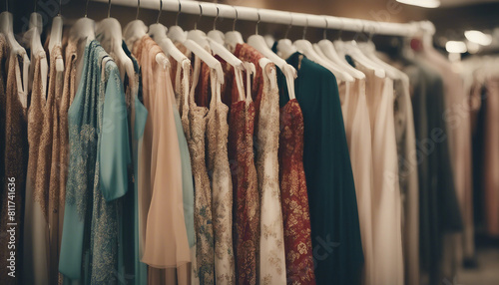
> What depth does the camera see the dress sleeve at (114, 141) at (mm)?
1806 mm
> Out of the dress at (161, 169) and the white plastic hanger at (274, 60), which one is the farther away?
the white plastic hanger
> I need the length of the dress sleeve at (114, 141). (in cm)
42.4 cm
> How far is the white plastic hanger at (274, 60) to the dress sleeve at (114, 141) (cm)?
71.9 cm
